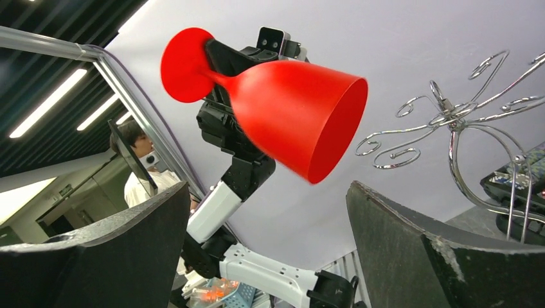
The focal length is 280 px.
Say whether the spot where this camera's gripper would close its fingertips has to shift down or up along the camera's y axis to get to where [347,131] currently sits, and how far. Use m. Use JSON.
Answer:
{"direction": "up", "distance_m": 0.035}

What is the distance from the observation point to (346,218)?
0.800m

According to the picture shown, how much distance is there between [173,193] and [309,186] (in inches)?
27.40

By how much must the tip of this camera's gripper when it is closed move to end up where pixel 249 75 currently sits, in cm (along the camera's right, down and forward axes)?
(-1.5, -8.0, 7.1)

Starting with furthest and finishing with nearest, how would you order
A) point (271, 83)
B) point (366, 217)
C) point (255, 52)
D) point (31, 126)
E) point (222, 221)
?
1. point (31, 126)
2. point (222, 221)
3. point (255, 52)
4. point (271, 83)
5. point (366, 217)

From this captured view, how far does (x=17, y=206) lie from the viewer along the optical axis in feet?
13.272

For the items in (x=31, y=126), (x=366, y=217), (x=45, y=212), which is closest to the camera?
(x=366, y=217)

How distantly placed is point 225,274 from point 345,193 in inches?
15.75

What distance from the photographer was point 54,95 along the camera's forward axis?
2856 millimetres

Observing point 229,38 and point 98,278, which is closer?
point 98,278

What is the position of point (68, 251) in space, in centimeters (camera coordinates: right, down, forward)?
(-4.4, 2.1, 6.0)

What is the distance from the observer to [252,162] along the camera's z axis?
0.454m

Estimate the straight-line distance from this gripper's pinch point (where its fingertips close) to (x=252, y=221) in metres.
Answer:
0.725

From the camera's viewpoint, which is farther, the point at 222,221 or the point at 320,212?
the point at 320,212

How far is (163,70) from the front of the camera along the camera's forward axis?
0.253 metres

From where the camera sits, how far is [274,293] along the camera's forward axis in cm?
53.3

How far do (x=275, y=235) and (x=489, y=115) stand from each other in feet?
2.149

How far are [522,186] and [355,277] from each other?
405 mm

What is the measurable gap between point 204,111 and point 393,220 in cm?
38.0

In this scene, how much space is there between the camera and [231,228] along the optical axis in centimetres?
86.7

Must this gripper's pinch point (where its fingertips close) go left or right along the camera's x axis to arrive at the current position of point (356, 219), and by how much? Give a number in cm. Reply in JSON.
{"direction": "right", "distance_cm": 4.2}

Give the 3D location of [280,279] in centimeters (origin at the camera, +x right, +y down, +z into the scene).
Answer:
(1.8, 23.5, 52.2)

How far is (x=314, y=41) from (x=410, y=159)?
40.3cm

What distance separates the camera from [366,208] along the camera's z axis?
117 millimetres

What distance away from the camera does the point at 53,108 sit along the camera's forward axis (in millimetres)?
3021

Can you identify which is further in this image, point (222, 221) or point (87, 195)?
point (87, 195)

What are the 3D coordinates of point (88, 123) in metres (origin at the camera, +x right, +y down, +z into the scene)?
(-2.455, -0.423, 3.705)
